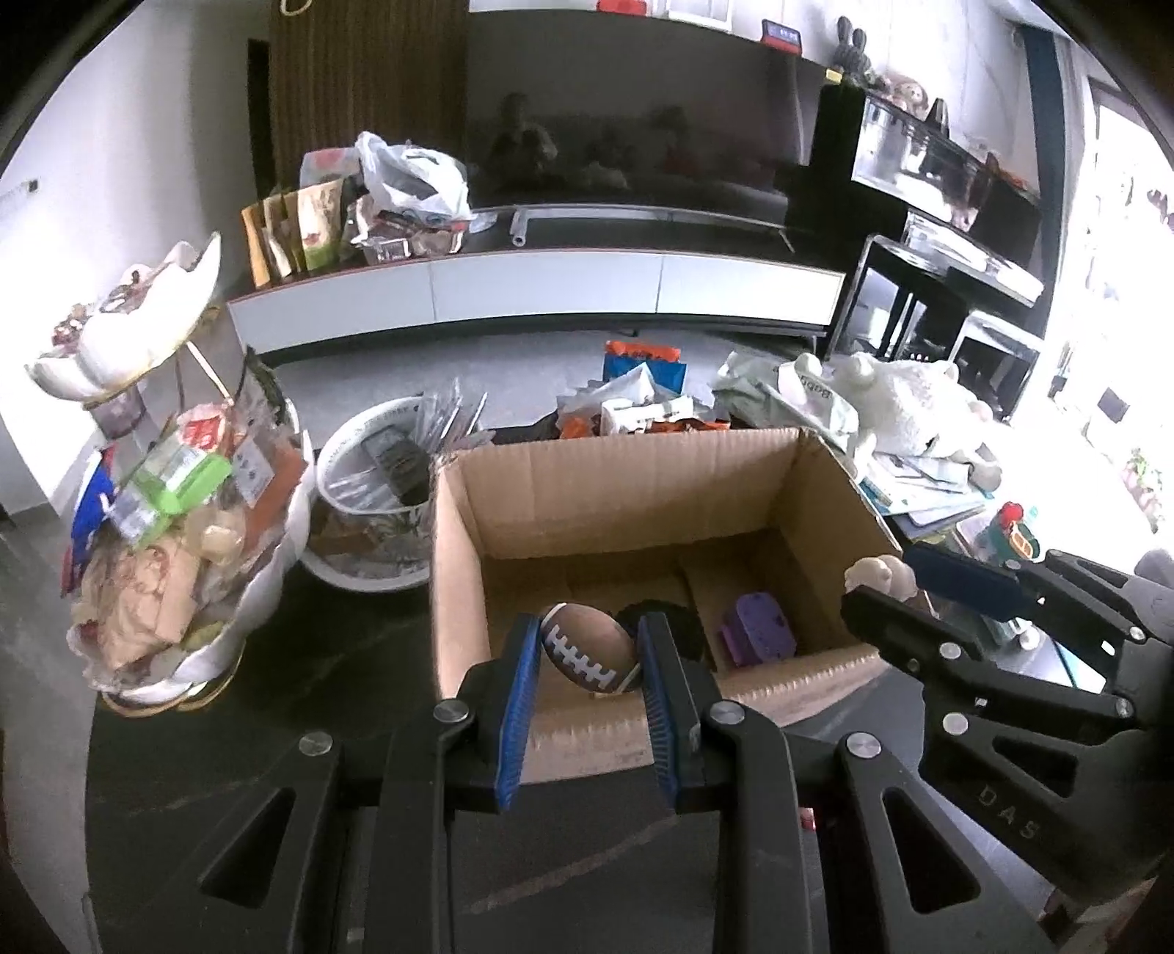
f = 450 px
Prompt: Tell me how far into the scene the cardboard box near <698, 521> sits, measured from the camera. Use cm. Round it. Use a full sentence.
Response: The cardboard box near <698, 521> lies at roughly 28 centimeters from the camera.

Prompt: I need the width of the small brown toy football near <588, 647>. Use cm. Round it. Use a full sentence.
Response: The true width of the small brown toy football near <588, 647> is 2 centimeters.

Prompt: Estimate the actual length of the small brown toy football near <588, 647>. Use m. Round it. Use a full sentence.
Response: The physical length of the small brown toy football near <588, 647> comes to roughly 0.03 meters.

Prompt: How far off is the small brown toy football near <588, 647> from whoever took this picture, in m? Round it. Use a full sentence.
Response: The small brown toy football near <588, 647> sits 0.11 meters from the camera.

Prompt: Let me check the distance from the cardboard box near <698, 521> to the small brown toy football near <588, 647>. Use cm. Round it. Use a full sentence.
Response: The direct distance between the cardboard box near <698, 521> and the small brown toy football near <588, 647> works out to 18 centimeters.

